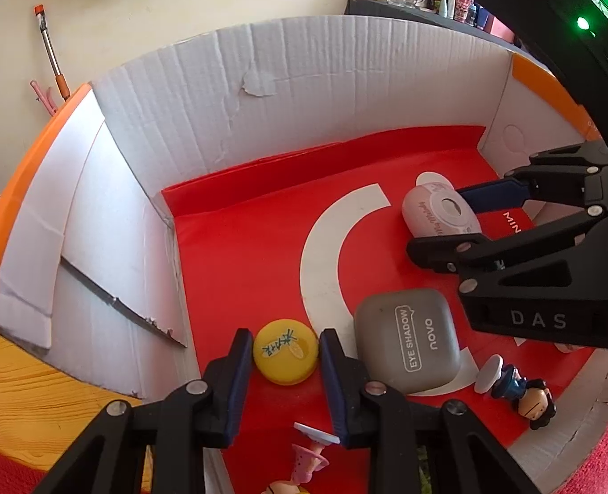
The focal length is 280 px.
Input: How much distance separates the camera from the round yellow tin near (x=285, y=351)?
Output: Close to 4.4 in.
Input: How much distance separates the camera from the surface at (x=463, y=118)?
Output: Close to 6.8 in.
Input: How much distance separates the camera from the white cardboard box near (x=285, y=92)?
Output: Close to 5.1 in.
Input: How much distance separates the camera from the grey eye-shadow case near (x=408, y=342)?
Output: Close to 4.1 in.
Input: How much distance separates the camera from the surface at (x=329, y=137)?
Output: Close to 6.3 in.
